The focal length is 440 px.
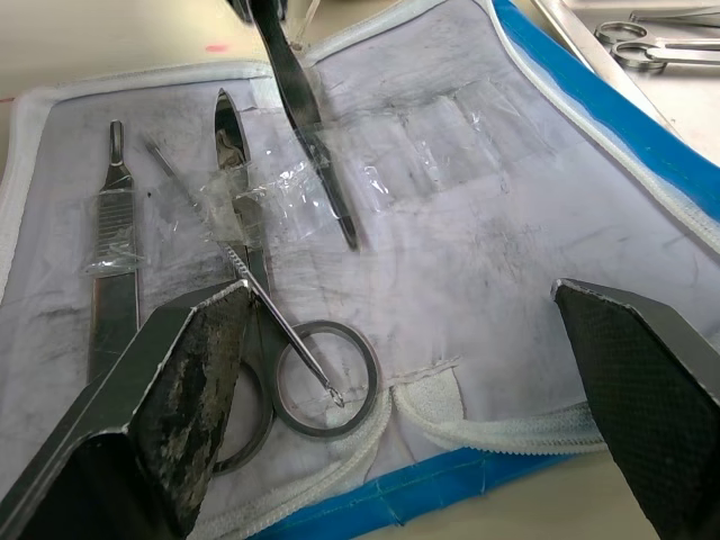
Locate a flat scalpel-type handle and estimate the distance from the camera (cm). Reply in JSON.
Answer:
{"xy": [107, 242], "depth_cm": 12.1}

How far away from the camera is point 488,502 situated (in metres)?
0.083

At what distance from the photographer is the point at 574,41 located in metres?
0.190

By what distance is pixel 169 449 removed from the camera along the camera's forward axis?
61 mm

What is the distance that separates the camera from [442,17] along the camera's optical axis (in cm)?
16.8

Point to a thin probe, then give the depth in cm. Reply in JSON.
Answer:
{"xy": [278, 316], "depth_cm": 10.3}

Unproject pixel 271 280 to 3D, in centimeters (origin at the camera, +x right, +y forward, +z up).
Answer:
(-2.3, 11.2, -0.4)

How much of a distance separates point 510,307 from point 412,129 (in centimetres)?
6.8

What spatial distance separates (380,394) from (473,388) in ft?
0.065

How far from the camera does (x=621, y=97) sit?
0.423 ft

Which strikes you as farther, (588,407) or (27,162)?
(27,162)

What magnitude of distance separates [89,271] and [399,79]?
0.115 m

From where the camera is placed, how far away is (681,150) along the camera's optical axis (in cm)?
11.3

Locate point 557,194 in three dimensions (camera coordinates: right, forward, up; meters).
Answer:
(0.053, 0.119, 0.020)

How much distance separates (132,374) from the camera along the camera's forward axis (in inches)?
2.38

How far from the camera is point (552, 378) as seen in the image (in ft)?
0.303

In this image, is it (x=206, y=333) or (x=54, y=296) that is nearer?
(x=206, y=333)

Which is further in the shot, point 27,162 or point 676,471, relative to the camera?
point 27,162

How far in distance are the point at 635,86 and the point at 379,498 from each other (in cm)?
17.8
